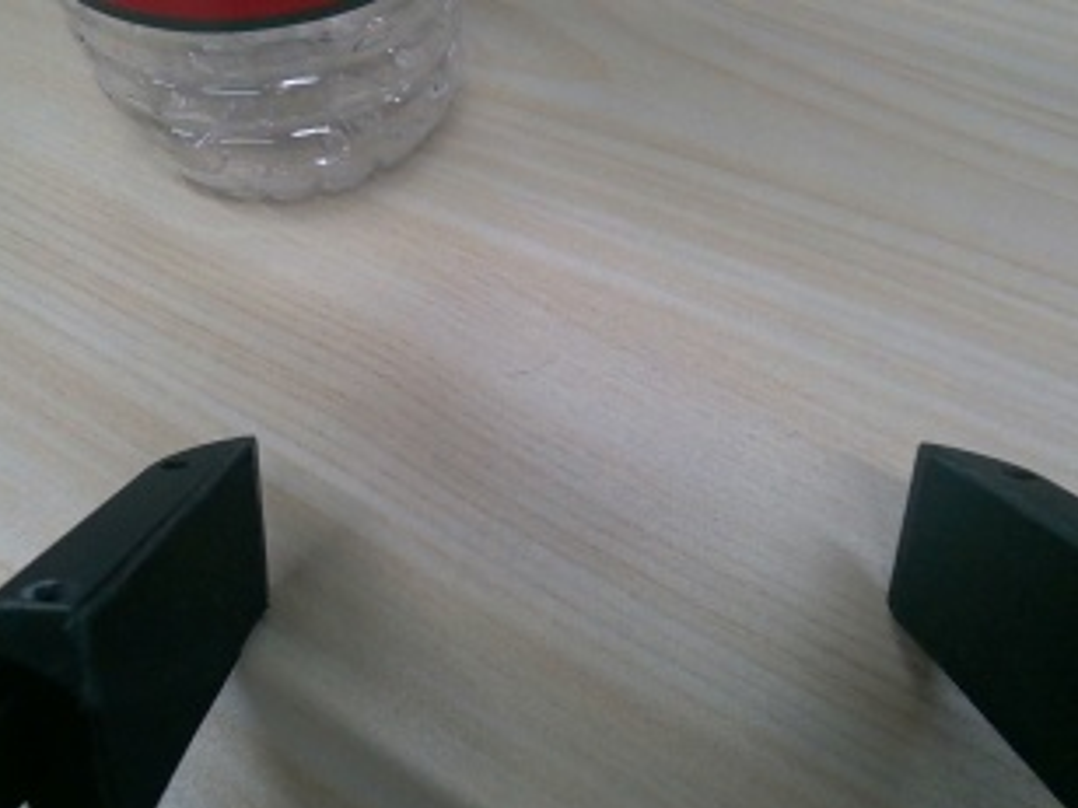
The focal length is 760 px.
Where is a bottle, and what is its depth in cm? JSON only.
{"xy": [288, 92], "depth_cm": 11.2}
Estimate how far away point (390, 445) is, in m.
0.112
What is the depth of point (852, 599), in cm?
10.1
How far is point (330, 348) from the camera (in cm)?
12.0
